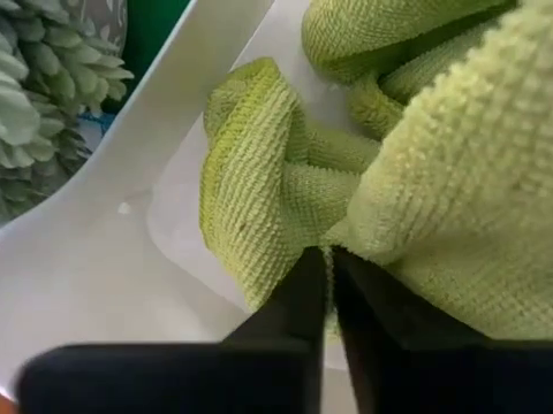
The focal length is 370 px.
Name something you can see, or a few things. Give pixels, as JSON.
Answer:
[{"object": "lime-green microfiber towel", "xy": [463, 184]}, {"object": "white rectangular tray", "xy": [72, 288]}]

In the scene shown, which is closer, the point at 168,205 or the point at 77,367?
the point at 77,367

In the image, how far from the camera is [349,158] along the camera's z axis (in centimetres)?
12.4

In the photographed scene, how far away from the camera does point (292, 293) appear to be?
0.074m

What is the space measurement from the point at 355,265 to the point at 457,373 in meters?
0.048

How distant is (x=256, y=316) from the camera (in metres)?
0.066

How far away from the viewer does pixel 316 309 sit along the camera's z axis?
0.069 meters

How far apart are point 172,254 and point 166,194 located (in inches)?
0.99

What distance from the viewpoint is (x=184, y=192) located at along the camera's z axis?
0.152 metres

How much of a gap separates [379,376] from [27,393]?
2.16 inches

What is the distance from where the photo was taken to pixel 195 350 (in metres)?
0.035

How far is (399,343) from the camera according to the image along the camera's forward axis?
0.058 m

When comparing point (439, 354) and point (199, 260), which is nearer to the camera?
point (439, 354)

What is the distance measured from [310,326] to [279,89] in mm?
67

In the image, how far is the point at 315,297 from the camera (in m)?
0.074

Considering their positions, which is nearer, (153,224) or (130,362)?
(130,362)

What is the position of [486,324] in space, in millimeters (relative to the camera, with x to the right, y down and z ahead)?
(52, 29, 89)

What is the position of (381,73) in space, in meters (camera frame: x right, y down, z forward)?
(0.036, -0.045, 0.124)
